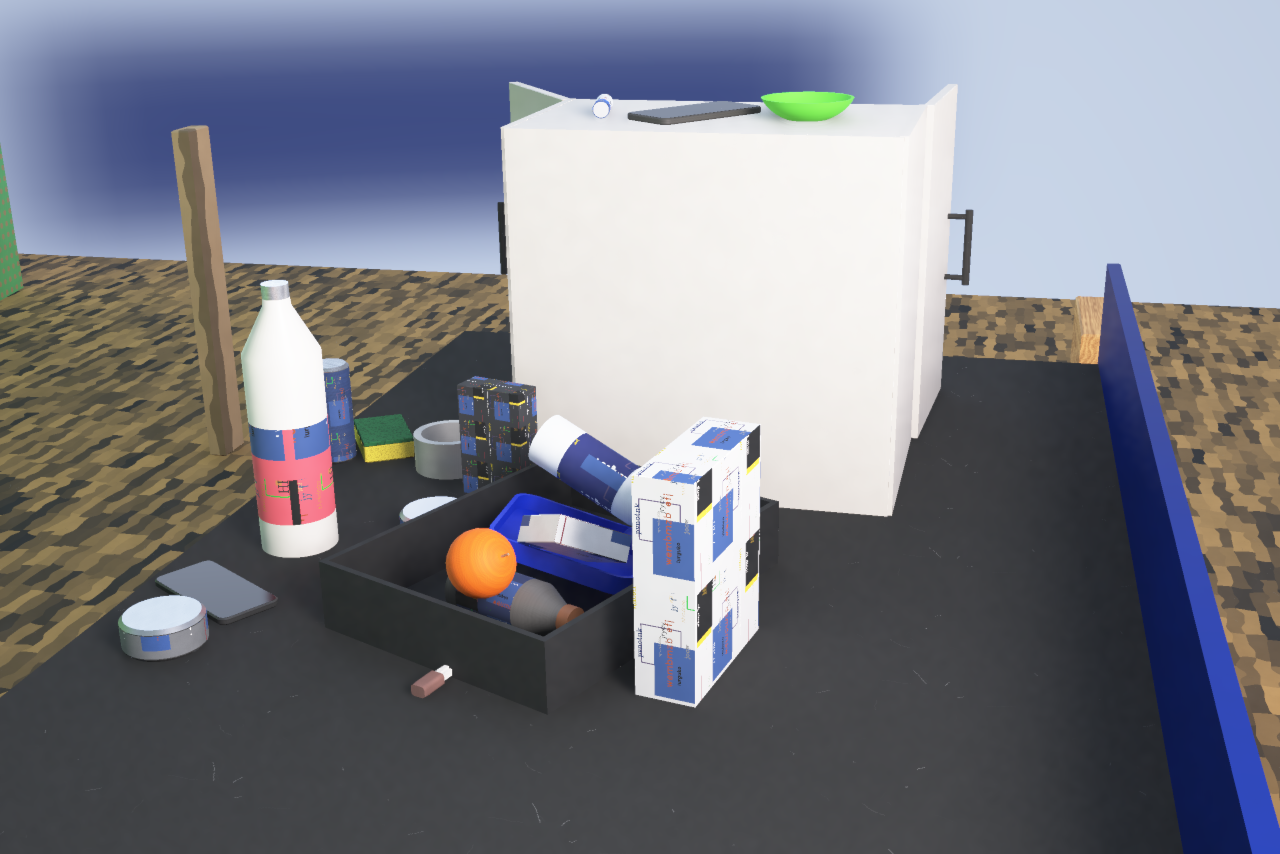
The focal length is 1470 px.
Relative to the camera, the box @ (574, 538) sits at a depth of 4.8 ft.
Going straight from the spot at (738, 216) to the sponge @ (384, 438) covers 1.9 ft.
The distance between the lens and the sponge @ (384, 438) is 6.5 ft.
